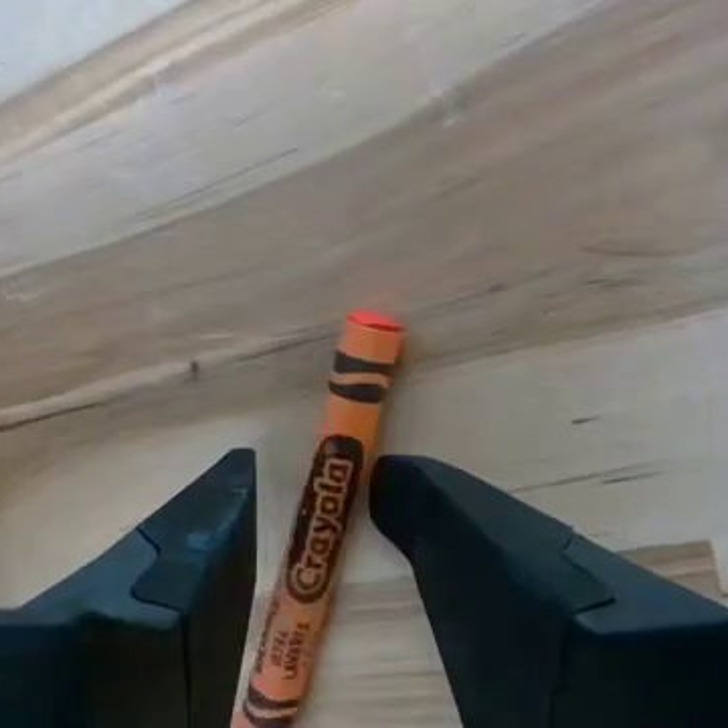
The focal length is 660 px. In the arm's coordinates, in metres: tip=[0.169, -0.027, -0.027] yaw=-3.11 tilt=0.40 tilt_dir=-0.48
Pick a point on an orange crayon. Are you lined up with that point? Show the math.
Orange crayon: pixel (369, 350)
Going straight down, the gripper lands at: (345, 483)
Error right in the picture ≈ 0.007 m
Error up in the picture ≈ 0.024 m
Picture right, in the arm's axes = (cos(yaw), sin(yaw)) = (cos(-3.11), sin(-3.11)) = (-1.000, -0.032)
Picture up, in the arm's axes = (-sin(yaw), cos(yaw)) = (0.032, -1.000)
Move = error right * picture right + error up * picture up = 0.007 * (-1.000, -0.032) + 0.024 * (0.032, -1.000) = (-0.006, -0.024) m
Goal = tip + move = (0.169, -0.027) + (-0.006, -0.024) = (0.163, -0.051) m
Distance to move = sqrt((-0.006)^2 + (-0.024)^2) = 0.025 m
Lined up (within 0.02 m)? 0.025 >= 0.02, so no
